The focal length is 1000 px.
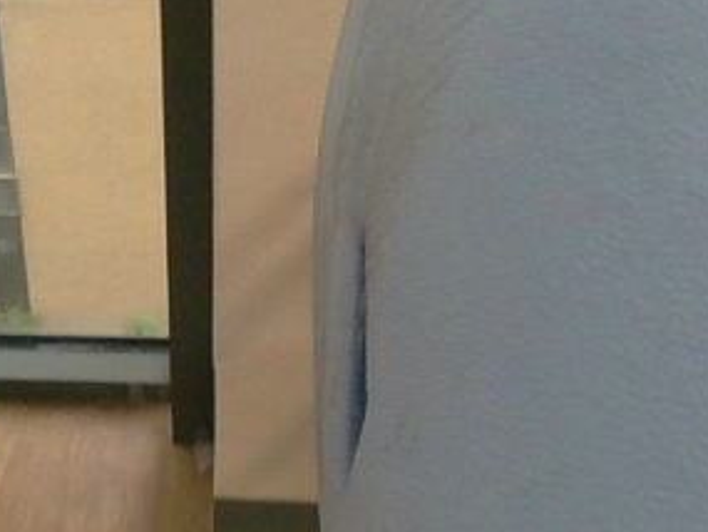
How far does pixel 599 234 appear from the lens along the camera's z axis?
0.066 meters

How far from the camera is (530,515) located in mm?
65

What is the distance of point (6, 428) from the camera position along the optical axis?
3.449 ft

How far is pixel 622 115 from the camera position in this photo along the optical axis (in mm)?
67

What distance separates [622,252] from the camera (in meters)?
0.065

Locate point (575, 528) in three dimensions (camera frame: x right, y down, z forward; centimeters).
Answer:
(1.4, 1.7, 6.4)

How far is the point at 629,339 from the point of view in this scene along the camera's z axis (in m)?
0.064

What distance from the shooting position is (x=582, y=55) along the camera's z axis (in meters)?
0.069

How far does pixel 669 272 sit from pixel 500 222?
1.1 centimetres

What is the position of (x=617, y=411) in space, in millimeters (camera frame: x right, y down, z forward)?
(17, 9, 64)

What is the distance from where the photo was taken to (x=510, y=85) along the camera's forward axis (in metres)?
0.071

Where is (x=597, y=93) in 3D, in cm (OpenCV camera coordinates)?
(1.5, -1.1, 6.8)

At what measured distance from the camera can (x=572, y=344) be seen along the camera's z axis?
0.065 metres
